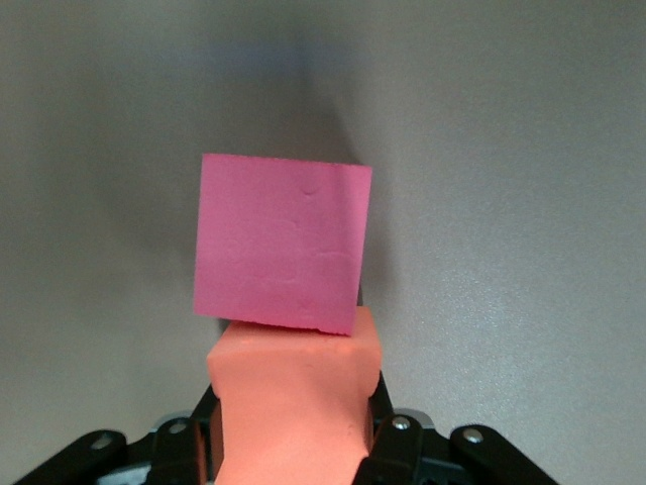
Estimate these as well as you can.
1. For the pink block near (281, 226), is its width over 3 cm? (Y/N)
Y
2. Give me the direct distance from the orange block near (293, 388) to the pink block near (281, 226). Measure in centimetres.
5.6 cm
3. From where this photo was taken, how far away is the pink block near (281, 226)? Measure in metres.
0.133 m
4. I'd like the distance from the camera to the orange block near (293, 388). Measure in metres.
0.136 m
